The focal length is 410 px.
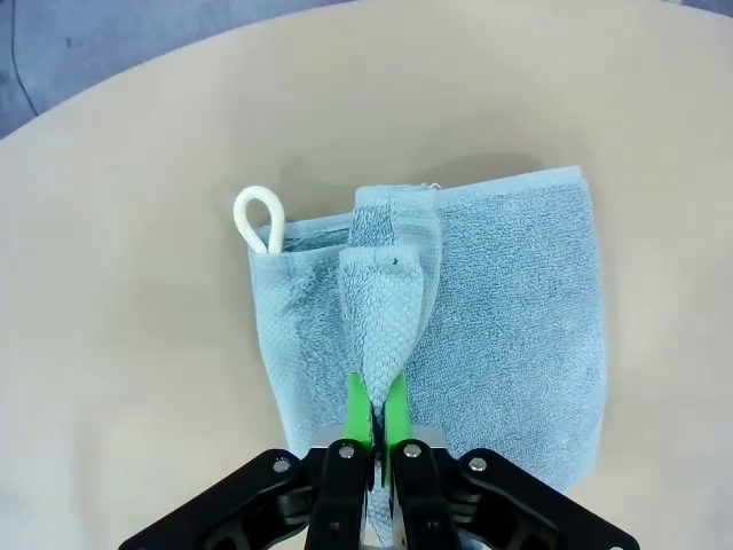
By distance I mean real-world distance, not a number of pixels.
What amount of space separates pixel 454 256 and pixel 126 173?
167 millimetres

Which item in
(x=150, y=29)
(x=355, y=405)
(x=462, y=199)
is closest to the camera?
(x=355, y=405)

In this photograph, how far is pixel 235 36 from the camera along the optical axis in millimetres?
174

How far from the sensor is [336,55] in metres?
0.18

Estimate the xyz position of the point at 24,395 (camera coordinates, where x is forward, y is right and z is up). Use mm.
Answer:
(201, -229, -74)

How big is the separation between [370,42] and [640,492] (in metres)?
0.35

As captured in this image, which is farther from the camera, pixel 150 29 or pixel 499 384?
pixel 150 29

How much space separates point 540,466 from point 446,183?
0.15 m

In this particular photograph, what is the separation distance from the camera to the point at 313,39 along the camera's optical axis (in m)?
0.18

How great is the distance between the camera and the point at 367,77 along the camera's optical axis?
18.3cm

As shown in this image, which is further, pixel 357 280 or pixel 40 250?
pixel 40 250

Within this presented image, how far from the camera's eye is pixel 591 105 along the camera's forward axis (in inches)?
7.49

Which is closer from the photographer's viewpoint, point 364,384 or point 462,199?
point 364,384

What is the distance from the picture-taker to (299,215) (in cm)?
19.3

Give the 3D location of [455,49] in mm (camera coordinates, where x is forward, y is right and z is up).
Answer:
(182, 44, 117)

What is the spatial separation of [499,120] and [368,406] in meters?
0.15

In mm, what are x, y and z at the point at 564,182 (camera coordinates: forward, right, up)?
(180, 94, 49)

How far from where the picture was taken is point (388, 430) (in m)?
0.11

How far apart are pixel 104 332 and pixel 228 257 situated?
0.09 metres

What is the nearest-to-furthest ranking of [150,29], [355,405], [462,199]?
[355,405]
[462,199]
[150,29]

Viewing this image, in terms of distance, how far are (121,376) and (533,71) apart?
0.914 ft

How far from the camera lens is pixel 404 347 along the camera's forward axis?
0.437ft

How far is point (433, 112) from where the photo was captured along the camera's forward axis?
187 mm
